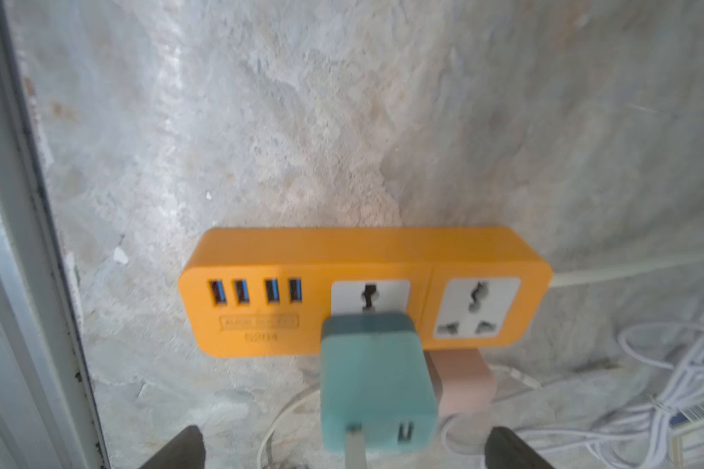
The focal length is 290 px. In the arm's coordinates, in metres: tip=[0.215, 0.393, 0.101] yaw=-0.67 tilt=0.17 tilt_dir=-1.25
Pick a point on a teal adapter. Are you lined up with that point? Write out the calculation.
Teal adapter: pixel (375, 380)
Where the gripper would land: (345, 439)
Offset right in the picture: about 0.012 m
Offset up in the picture: about 0.009 m
Picture right, in the arm's axes = (cos(yaw), sin(yaw)) = (cos(-0.67), sin(-0.67)) = (0.784, -0.621)
Picture up, in the arm's axes = (-sin(yaw), cos(yaw)) = (0.621, 0.784)
Move = offset right * picture right + offset up * picture up = 0.012 * (0.784, -0.621) + 0.009 * (0.621, 0.784) = (0.015, 0.000) m
Goal = tip + move = (0.215, 0.393) + (0.015, 0.000) = (0.230, 0.393) m
Distance to move = sqrt(0.015^2 + 0.000^2) = 0.015 m
Lined up (within 0.02 m)? 0.015 < 0.02, so yes
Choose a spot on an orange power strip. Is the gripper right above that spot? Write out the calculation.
Orange power strip: pixel (364, 291)
Where the gripper would land: (345, 439)
Offset right in the picture: about 0.014 m
Offset up in the picture: about 0.020 m
Picture right, in the arm's axes = (cos(yaw), sin(yaw)) = (cos(-0.67), sin(-0.67)) = (0.784, -0.621)
Picture up, in the arm's axes = (-sin(yaw), cos(yaw)) = (0.621, 0.784)
Move = offset right * picture right + offset up * picture up = 0.014 * (0.784, -0.621) + 0.020 * (0.621, 0.784) = (0.023, 0.007) m
Goal = tip + move = (0.215, 0.393) + (0.023, 0.007) = (0.238, 0.400) m
Distance to move = sqrt(0.023^2 + 0.007^2) = 0.024 m
Lined up (within 0.02 m)? 0.024 >= 0.02, so no
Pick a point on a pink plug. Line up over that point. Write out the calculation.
Pink plug: pixel (465, 380)
Where the gripper would land: (345, 439)
Offset right in the picture: about 0.065 m
Offset up in the picture: about -0.024 m, after correcting for the viewing angle (in raw pixels, the point is above the landing spot)
Picture right, in the arm's axes = (cos(yaw), sin(yaw)) = (cos(-0.67), sin(-0.67)) = (0.784, -0.621)
Picture up, in the arm's axes = (-sin(yaw), cos(yaw)) = (0.621, 0.784)
Move = offset right * picture right + offset up * picture up = 0.065 * (0.784, -0.621) + (-0.024) * (0.621, 0.784) = (0.036, -0.059) m
Goal = tip + move = (0.215, 0.393) + (0.036, -0.059) = (0.251, 0.334) m
Distance to move = sqrt(0.036^2 + (-0.059)^2) = 0.069 m
Already lined up (within 0.02 m)? 0.069 >= 0.02, so no
